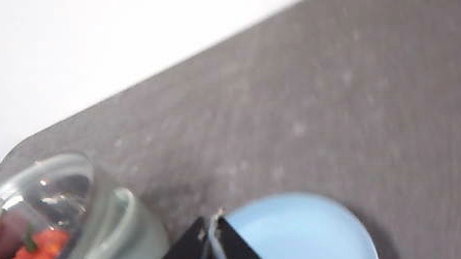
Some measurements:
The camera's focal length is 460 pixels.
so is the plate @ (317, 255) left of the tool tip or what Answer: No.
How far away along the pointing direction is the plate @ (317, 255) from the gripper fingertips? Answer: 21.5 cm.
